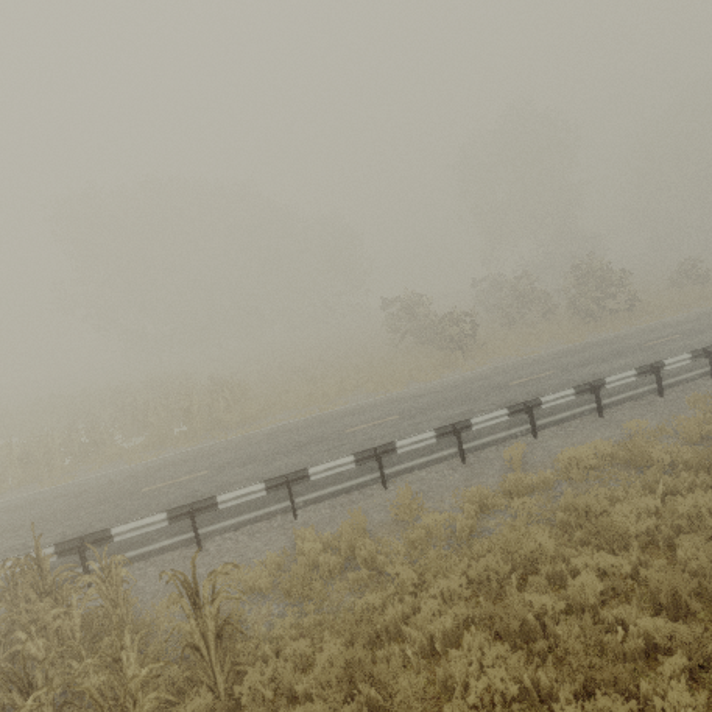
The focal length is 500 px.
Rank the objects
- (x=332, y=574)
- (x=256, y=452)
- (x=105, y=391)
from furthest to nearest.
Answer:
1. (x=105, y=391)
2. (x=256, y=452)
3. (x=332, y=574)

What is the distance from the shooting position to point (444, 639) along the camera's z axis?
664 centimetres

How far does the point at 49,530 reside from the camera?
12.7 metres

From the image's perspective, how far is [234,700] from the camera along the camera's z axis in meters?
6.44

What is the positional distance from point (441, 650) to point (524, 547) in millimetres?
1954

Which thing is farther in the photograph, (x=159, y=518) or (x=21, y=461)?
(x=21, y=461)

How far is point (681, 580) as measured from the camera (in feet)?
19.9

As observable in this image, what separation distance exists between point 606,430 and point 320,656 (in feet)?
28.6

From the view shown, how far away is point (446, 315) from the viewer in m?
25.2

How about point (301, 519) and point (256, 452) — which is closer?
point (301, 519)

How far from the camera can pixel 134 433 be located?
76.8 ft

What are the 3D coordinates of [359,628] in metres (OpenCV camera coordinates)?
(0.06, 3.59, 6.84)

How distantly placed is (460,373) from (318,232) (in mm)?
32019

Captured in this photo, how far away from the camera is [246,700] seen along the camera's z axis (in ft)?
20.0

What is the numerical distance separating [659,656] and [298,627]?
186 inches

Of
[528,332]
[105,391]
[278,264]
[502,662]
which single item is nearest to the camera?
[502,662]

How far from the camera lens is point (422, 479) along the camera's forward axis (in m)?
11.5

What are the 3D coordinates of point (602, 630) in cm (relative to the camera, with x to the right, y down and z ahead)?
(294, 324, 602)

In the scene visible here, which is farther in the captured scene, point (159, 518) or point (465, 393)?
point (465, 393)

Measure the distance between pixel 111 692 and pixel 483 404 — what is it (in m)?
11.4
